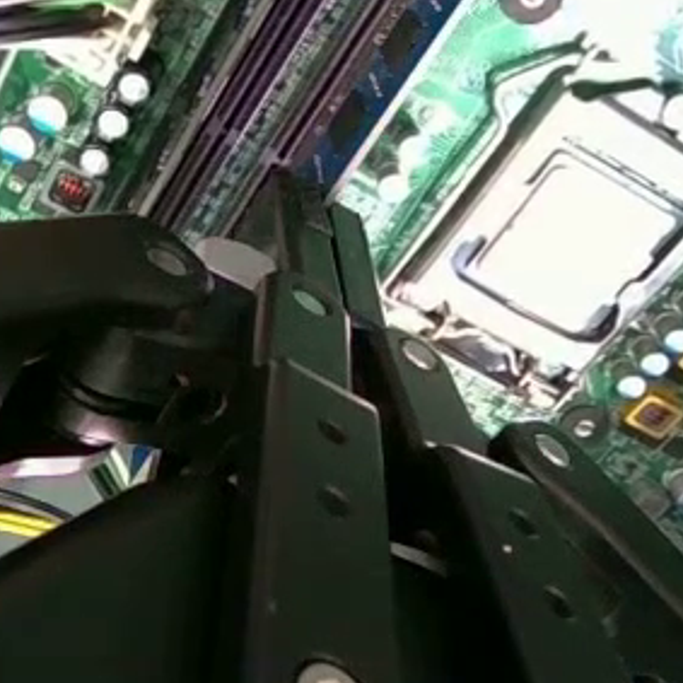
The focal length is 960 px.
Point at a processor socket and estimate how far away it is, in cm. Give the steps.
Pixel: (590, 206)
Endpoints: (466, 359), (661, 119)
Span in the image = sqrt((661 - 466)^2 + (359 - 119)^2) = 309 px
Actual span ≈ 6.6 cm
Distance = focal length * actual span / span in the image = 960 * 6.6 / 309 = 20.5 cm
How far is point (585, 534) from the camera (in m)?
0.109
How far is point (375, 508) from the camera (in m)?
0.086
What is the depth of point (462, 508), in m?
0.094
